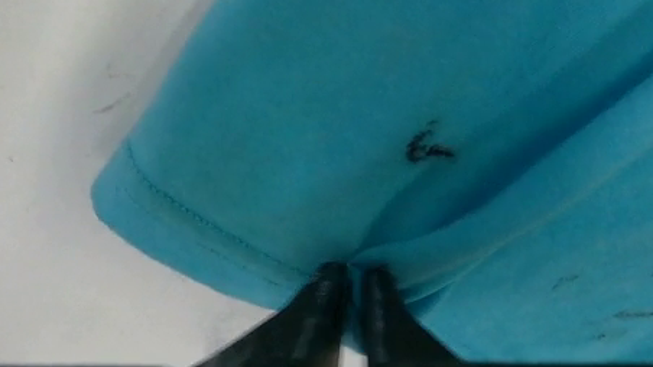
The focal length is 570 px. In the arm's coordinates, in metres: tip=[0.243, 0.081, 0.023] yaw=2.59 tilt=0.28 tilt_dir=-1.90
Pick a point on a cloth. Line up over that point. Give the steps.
Cloth: at (541, 90)
Where the gripper would land: (352, 282)
Gap right in the picture: about 0.042 m
Gap up in the picture: about 0.053 m
Picture right, in the arm's axes = (cos(yaw), sin(yaw)) = (cos(2.59), sin(2.59)) = (-0.852, 0.524)
Picture up, in the arm's axes = (-sin(yaw), cos(yaw)) = (-0.524, -0.852)
Move = gap right * picture right + gap up * picture up = 0.042 * (-0.852, 0.524) + 0.053 * (-0.524, -0.852) = (-0.064, -0.023) m
Goal = tip + move = (0.243, 0.081) + (-0.064, -0.023) = (0.179, 0.058) m
Length of the move = sqrt((-0.064)^2 + (-0.023)^2) = 0.068 m
Already lined up (within 0.02 m)? 0.068 >= 0.02, so no
